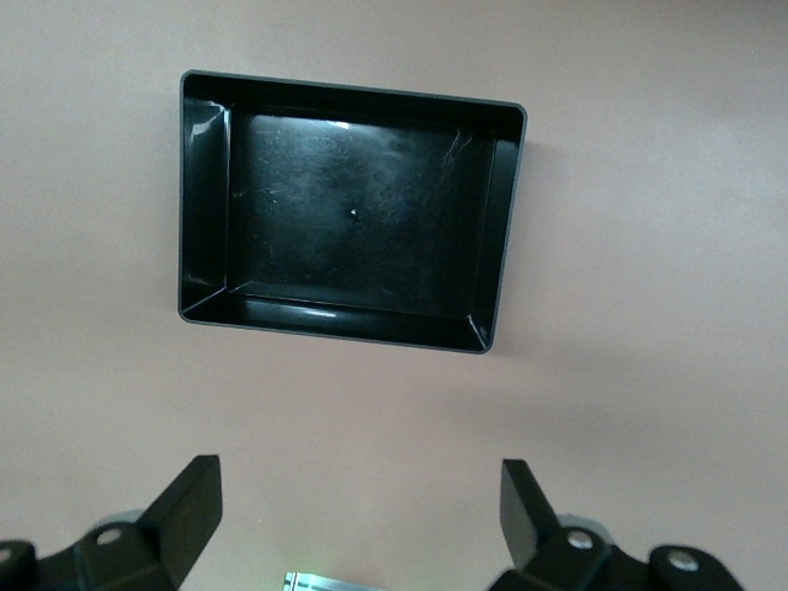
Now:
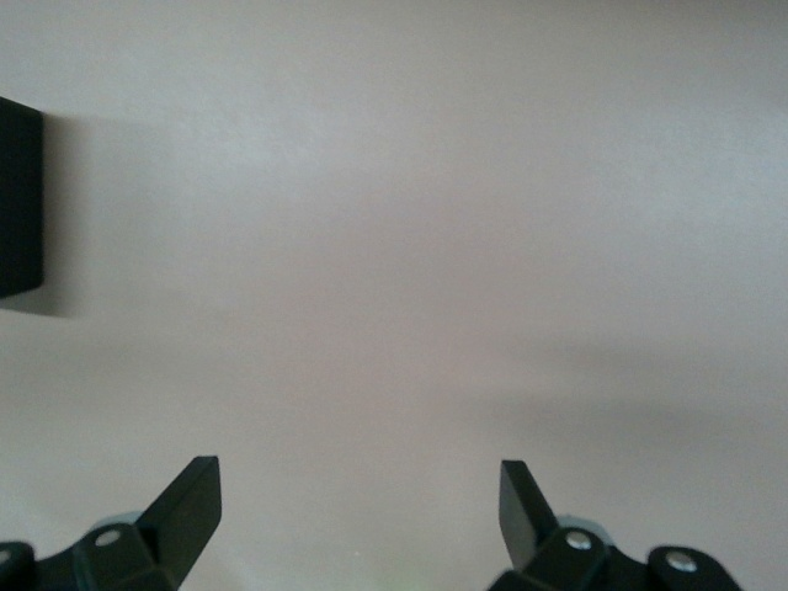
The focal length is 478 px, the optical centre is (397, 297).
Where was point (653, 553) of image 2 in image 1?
on the gripper
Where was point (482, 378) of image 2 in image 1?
[397, 357]
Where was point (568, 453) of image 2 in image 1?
[475, 438]
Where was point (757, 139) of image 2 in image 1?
[688, 146]
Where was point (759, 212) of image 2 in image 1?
[682, 219]
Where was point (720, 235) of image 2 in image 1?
[644, 238]
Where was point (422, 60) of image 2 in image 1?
[365, 21]
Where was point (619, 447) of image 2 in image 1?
[526, 437]
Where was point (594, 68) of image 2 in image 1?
[538, 52]
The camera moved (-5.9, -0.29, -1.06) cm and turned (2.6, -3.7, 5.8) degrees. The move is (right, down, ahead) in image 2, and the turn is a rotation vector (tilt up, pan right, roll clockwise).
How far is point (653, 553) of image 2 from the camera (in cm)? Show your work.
In image 1: it moves with the camera, so can't triangulate
Depth ≈ 10.0 cm
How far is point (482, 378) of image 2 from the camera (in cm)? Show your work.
In image 1: (397, 357)
Lens distortion: small
Corrected for the turn = (397, 357) rotated by (-2.6, 3.7, -5.8) degrees = (435, 377)
Parallax in x = 435 - 482 = -47 px
Pixels from centre = 435 - 397 = 38 px
Depth = (focal length · move right - pixels from centre · move ahead) / parallax = (478 · (-5.9) - 38 · (-1.06)) / (-47) = (-2820.2 - (-40.28)) / (-47) = -2779.92 / (-47) = 59.1 cm
